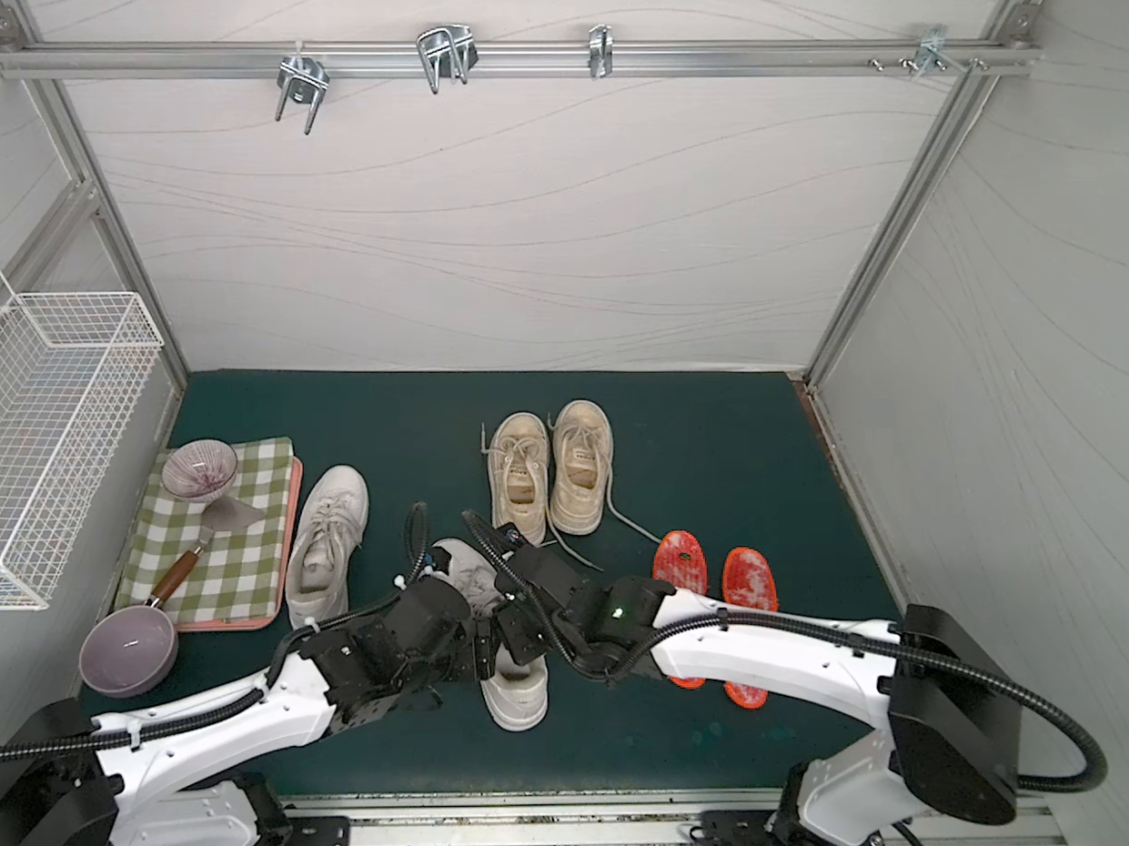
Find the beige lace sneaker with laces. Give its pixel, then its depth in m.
(583, 446), 1.052 m
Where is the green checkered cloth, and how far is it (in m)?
(240, 577), 0.966 m
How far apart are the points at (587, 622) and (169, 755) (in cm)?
35.7
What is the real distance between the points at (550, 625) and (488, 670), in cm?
14.7
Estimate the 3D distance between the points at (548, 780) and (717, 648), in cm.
38.6
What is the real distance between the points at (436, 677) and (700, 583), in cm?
45.6
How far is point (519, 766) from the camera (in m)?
0.82
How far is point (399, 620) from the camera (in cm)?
63.3
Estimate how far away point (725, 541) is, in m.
1.01
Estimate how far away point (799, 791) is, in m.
0.66
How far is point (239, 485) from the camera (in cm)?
107.8
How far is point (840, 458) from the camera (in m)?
1.17
